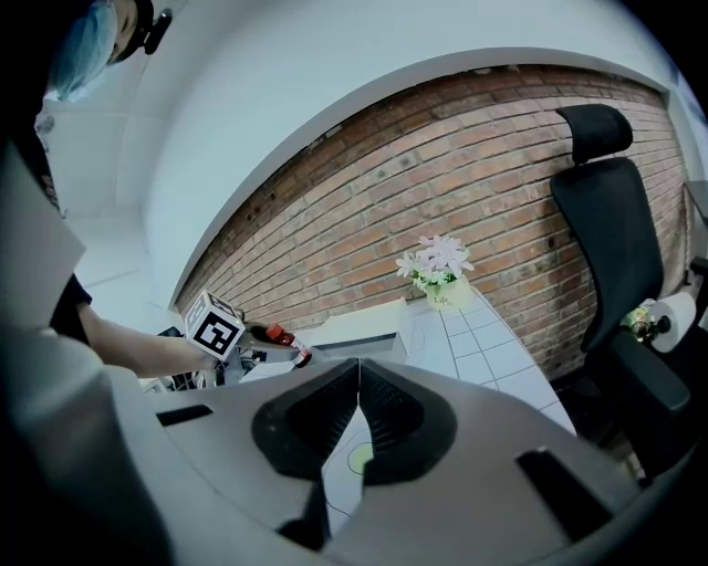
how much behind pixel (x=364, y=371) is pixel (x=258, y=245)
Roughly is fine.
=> 66 cm
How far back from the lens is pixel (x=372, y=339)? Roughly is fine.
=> 35 cm
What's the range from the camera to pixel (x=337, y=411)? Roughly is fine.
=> 8 cm
